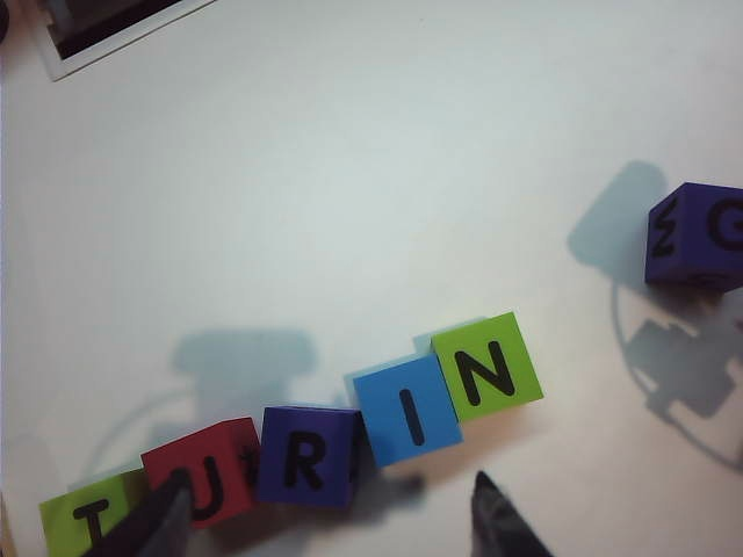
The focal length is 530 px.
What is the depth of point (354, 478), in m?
0.318
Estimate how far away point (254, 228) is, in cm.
37.6
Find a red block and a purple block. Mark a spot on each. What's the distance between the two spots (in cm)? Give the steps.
Red block: at (217, 455), depth ≈ 27.5 cm
Purple block: at (310, 443), depth ≈ 29.1 cm
Offset in the image plane ≈ 4.6 cm
Depth offset = 29.1 - 27.5 = 1.6 cm
Total distance = √(offset in the image plane² + depth offset²) = √(4.6² + 1.6²) = 4.9 cm
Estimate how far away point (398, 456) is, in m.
0.287
